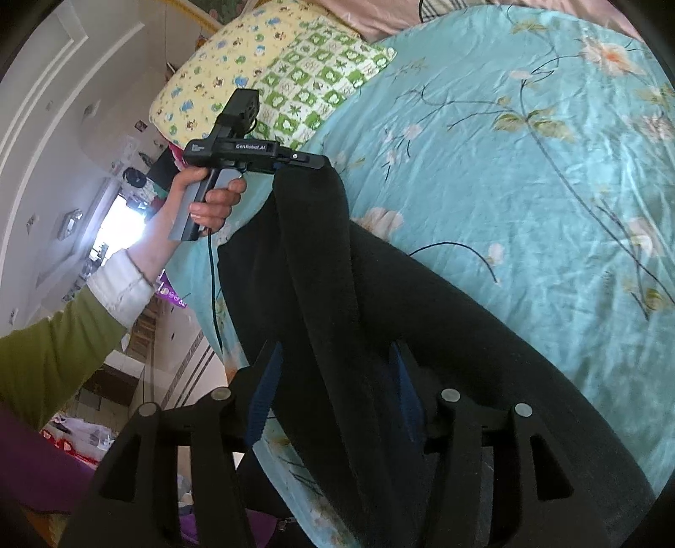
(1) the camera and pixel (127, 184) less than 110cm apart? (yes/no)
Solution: no
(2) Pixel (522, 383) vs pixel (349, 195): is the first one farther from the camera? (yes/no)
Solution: no
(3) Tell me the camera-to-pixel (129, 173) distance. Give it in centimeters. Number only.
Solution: 205
